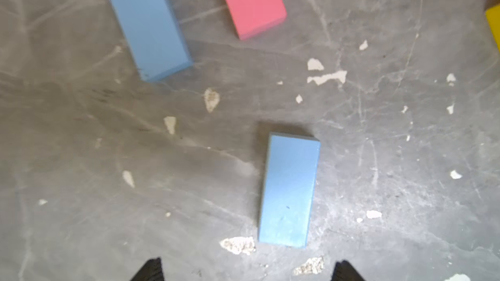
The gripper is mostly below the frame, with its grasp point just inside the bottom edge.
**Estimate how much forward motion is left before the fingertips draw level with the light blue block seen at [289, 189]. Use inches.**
2.4 inches

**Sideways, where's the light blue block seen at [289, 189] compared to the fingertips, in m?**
right by 0.027 meters

